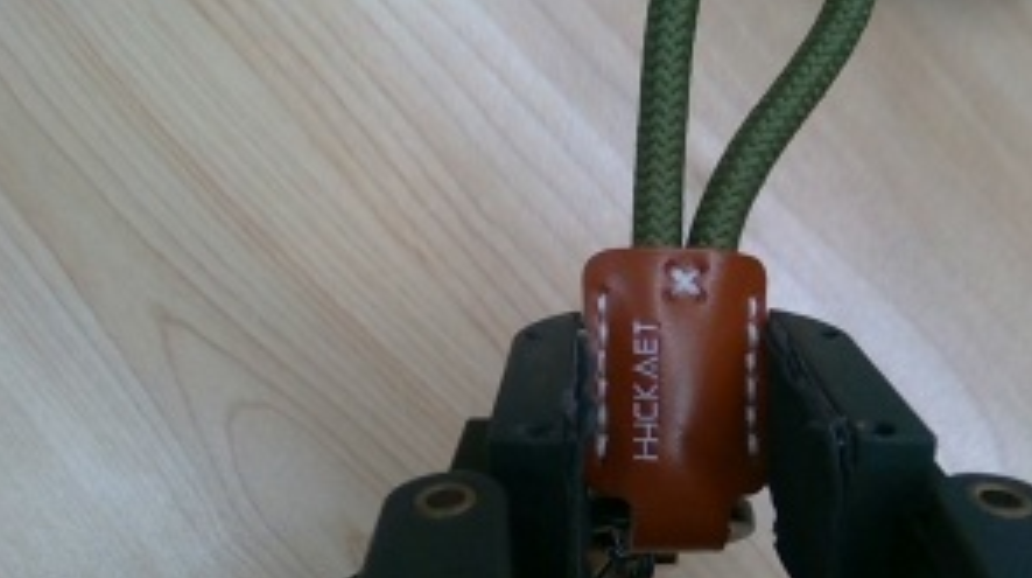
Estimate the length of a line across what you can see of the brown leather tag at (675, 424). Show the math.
Actual size: about 3.5 cm
Edges: (675, 250), (675, 548)
Size in the image = 548 - 250 = 298 px
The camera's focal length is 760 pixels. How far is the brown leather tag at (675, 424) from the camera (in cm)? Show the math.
Distance = focal length * actual size / size in the image = 760 * 3.5 / 298 = 8.9 cm
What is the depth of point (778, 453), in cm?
9.1
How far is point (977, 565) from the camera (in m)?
0.062
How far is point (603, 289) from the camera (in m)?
0.093
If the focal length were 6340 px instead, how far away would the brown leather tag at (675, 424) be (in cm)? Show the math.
Distance = focal length * actual size / size in the image = 6340 * 3.5 / 298 = 74.5 cm
